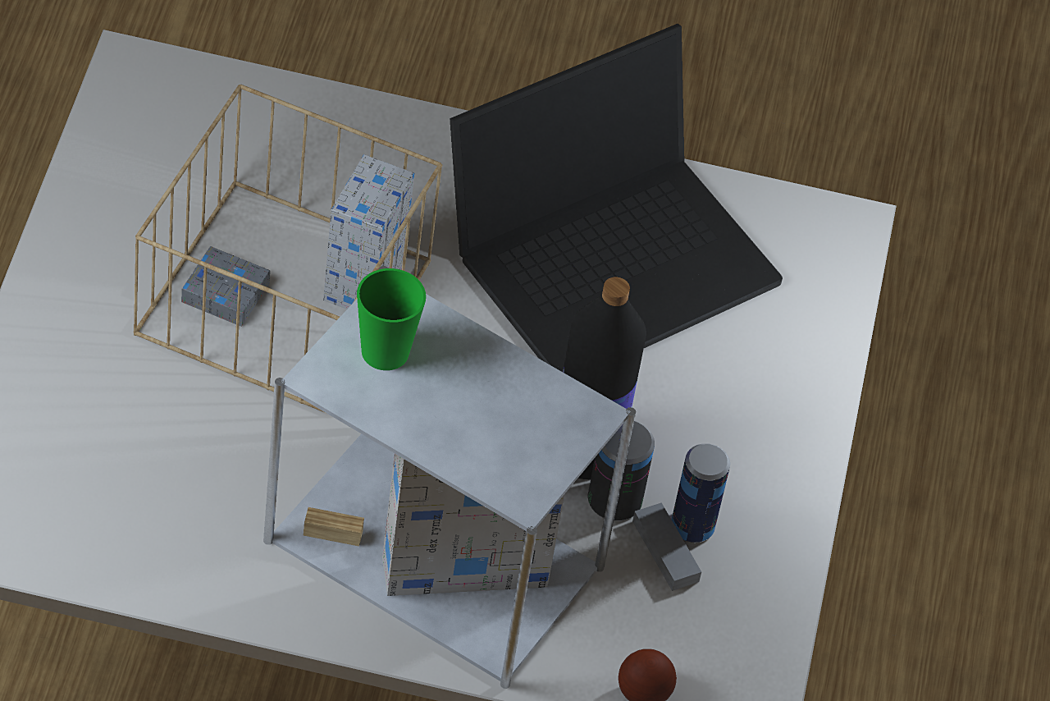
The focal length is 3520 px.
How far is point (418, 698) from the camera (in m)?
5.08
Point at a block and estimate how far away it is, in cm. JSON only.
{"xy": [667, 547], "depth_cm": 415.5}
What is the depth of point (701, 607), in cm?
413.2
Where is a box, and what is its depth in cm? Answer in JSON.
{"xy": [366, 226], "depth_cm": 422.5}
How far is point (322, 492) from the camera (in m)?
4.17
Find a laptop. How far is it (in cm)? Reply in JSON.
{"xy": [597, 201], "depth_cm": 449.2}
